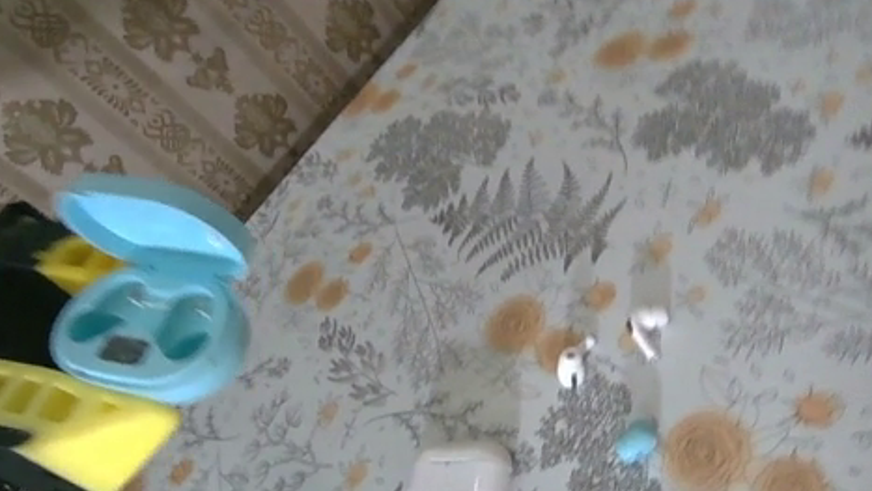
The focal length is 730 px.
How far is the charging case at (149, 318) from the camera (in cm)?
20.7
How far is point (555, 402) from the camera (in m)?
0.400
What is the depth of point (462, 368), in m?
0.447
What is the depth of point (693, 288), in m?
0.398
